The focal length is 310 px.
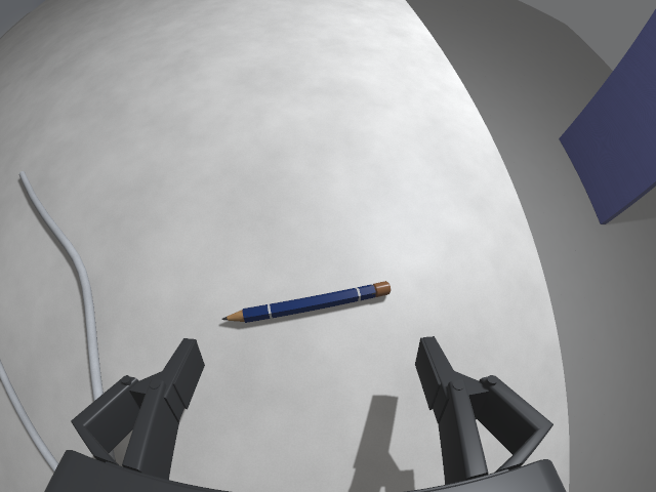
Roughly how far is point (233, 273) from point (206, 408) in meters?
0.078

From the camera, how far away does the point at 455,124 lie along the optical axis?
25.1cm

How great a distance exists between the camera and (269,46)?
279 mm

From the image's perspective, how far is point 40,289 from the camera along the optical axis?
0.148 m

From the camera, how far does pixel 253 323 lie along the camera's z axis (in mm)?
160

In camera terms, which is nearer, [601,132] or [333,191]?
[333,191]

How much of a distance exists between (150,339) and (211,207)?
0.091 metres

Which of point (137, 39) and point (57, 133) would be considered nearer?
point (57, 133)

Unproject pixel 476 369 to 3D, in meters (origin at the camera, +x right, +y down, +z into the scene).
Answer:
(0.089, 0.075, 0.160)

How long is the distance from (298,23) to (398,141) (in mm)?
231

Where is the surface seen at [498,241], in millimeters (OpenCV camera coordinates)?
(125, -3, 200)

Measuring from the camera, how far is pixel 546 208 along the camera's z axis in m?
1.060

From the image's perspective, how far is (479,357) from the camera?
0.536 ft

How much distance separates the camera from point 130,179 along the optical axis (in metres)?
0.191

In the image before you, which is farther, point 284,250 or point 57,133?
point 57,133

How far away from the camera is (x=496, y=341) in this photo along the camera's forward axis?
168mm

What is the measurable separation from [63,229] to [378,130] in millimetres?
260

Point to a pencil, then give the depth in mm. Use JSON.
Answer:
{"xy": [311, 302], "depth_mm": 161}
